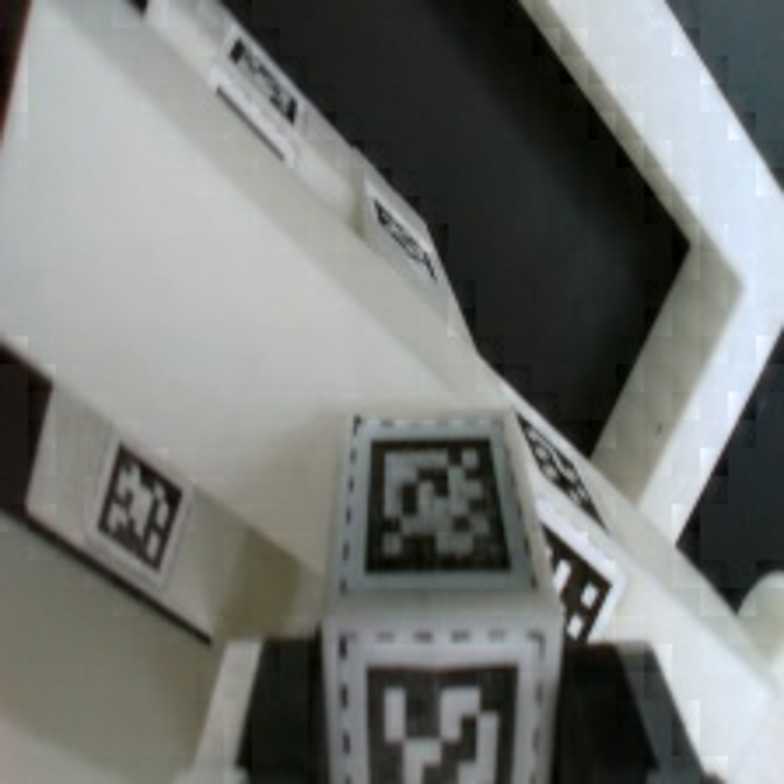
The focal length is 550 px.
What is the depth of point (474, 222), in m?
0.20
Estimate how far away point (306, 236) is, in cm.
9.6
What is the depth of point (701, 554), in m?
0.25
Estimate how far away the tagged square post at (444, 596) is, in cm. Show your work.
Physical span ≈ 2.7 cm
Endpoints: (337, 596), (554, 596)
Span in the image = 554 - 337 = 217 px
Depth = focal length × physical span / span in the image = 550 × 2.7 / 217 = 6.8 cm
